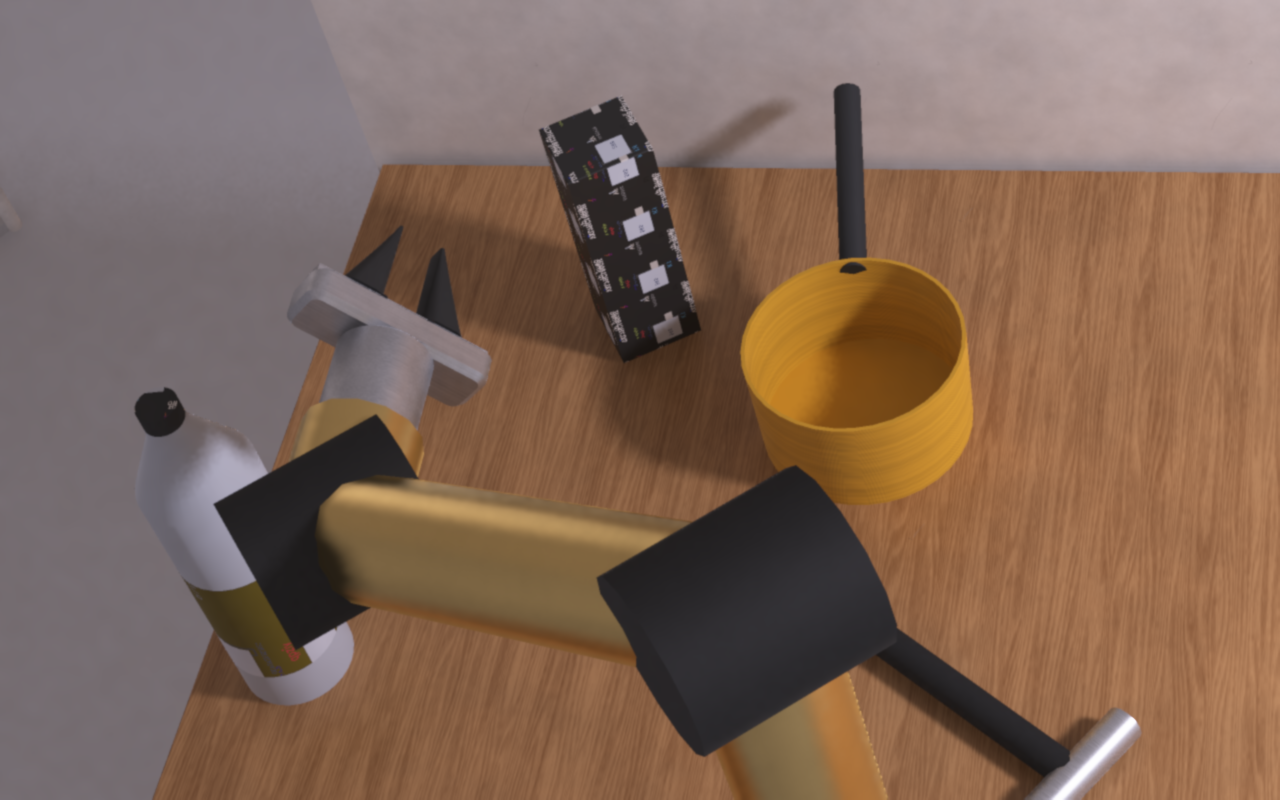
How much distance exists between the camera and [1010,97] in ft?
6.177

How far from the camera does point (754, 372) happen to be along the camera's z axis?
177.8cm

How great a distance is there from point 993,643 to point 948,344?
25.9 centimetres

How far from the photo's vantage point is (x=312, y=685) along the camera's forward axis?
5.660ft

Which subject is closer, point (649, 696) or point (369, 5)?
point (649, 696)

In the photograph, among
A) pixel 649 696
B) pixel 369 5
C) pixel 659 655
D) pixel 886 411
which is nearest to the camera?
pixel 659 655

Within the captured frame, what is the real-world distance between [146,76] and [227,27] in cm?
15.1

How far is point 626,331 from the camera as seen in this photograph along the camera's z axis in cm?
186.0

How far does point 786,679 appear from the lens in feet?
3.483

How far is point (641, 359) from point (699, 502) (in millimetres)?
159

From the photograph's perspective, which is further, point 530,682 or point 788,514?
point 530,682

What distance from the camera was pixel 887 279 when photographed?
1.788 metres

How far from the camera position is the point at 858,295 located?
1.810m

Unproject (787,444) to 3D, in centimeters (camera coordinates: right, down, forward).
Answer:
(11.0, 3.3, 172.6)

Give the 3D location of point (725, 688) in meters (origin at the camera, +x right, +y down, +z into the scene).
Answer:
(0.039, 0.131, 1.047)

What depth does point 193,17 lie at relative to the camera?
12.089ft

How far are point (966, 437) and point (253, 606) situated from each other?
1.812 ft

